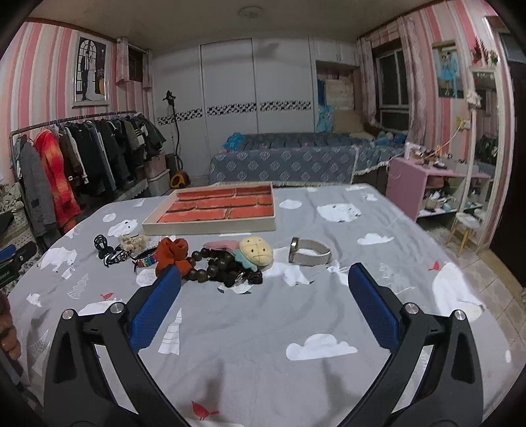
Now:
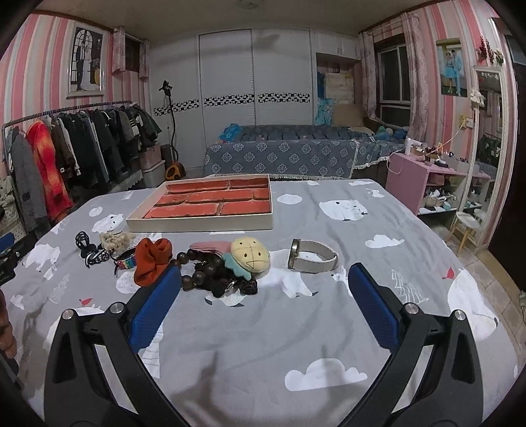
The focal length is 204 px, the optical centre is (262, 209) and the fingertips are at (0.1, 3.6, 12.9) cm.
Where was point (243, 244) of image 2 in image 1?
[250, 242]
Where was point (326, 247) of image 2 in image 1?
[322, 244]
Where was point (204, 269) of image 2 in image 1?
[217, 263]
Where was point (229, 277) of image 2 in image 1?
[238, 269]
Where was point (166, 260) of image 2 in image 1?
[184, 257]
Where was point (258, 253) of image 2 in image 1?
[262, 249]
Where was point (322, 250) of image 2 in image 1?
[318, 246]
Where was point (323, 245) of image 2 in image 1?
[319, 243]
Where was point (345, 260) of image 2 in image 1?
[339, 256]
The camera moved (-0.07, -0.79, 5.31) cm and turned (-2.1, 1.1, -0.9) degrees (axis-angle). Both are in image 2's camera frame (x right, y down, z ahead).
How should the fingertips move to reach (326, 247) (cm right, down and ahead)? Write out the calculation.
In image 1: (322, 244)
Lens distortion: small
Without the rotation = (322, 244) rotated by (2.1, -1.1, 0.9) degrees = (317, 237)
Parallax in y = 237 - 247 = -10 px
Pixels from centre = 237 - 209 = 28 px
Depth = (focal length × move down - pixels from centre × move ahead) / parallax = (204 × (-0.79) - 28 × 5.31) / (-10) = (-161.16 - 148.68) / (-10) = -309.84 / (-10) = 31.0 cm
Right of the camera ≈ 10.2 cm
Down from the camera ≈ 6.1 cm
From the fingertips = (right, down, depth) - fingertips = (10.2, 6.1, 31.0) - (0.1, 3.6, 12.9) = (10.1, 2.5, 18.1) cm
Would closing now pinch that exact spot? no
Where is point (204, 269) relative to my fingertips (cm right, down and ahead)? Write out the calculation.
In image 1: (217, 263)
Lens distortion: too large to triangulate
Depth ≈ 26.6 cm
Right of the camera ≈ -8.0 cm
Down from the camera ≈ 8.4 cm
From the fingertips = (right, down, depth) - fingertips = (-8.0, 8.4, 26.6) - (0.1, 3.6, 12.9) = (-8.1, 4.8, 13.7) cm
Would closing now pinch that exact spot? no
